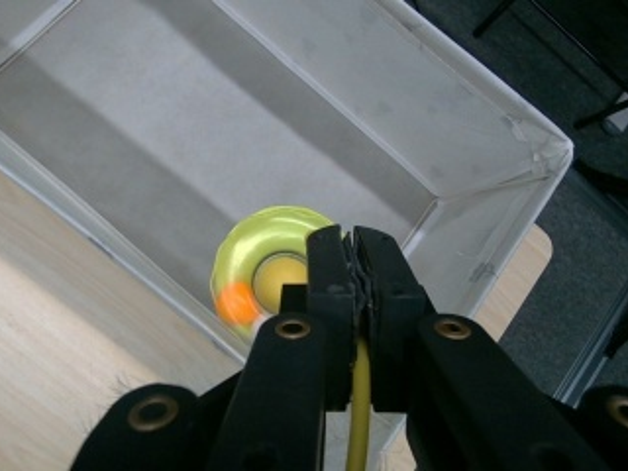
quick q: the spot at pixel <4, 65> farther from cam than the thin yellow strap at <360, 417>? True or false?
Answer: True.
